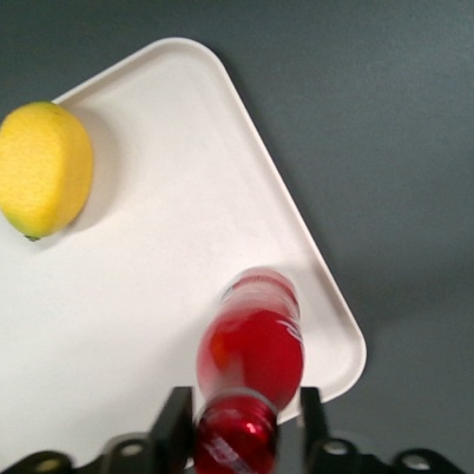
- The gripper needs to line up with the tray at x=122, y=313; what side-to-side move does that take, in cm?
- left by 9.3 cm
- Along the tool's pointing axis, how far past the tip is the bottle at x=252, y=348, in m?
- 0.023 m
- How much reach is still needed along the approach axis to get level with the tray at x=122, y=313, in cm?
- 16.2 cm
